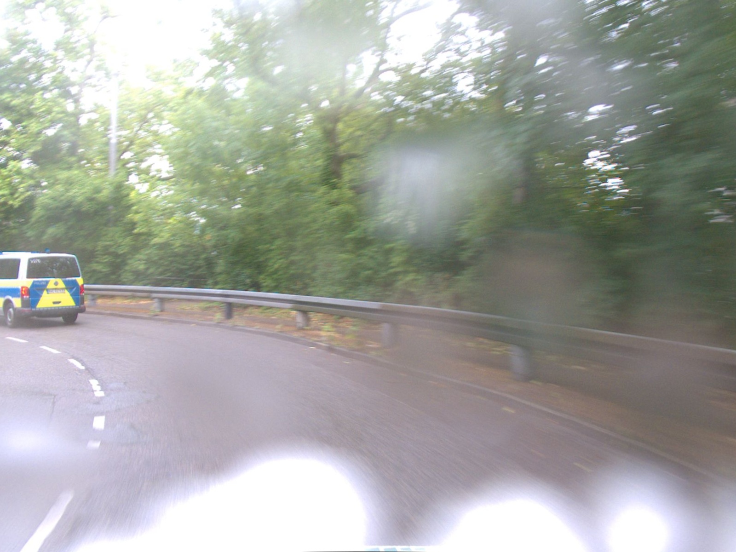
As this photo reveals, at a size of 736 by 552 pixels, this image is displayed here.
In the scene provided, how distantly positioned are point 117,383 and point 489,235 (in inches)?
265

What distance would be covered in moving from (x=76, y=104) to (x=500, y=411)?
28984 mm

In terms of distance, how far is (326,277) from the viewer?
67.3ft

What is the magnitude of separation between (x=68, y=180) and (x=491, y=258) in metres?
19.4

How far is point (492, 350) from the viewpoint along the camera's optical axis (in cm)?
1237

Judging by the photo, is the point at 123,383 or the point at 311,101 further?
the point at 311,101

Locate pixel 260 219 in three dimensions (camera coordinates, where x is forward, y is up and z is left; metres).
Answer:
(24.37, 1.77, 3.53)

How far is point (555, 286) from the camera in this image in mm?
12151

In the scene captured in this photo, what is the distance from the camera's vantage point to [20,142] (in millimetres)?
29010

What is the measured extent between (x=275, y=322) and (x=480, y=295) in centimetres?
612

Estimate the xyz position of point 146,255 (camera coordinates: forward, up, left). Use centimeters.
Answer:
(2840, 76, 851)

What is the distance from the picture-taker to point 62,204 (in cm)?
2809

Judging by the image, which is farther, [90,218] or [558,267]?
[90,218]

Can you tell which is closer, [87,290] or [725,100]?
[725,100]

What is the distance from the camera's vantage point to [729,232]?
8519 mm

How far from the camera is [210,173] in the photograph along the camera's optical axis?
2277 cm

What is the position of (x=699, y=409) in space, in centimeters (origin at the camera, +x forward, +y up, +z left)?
(723, -123, -321)

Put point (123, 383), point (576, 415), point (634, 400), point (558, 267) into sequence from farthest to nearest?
point (558, 267), point (123, 383), point (634, 400), point (576, 415)

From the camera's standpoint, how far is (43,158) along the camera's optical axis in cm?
3293

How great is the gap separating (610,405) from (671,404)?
0.69 meters

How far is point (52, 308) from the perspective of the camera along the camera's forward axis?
65.1 ft

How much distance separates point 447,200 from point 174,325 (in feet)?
26.4

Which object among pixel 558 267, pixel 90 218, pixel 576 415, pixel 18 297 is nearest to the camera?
pixel 576 415
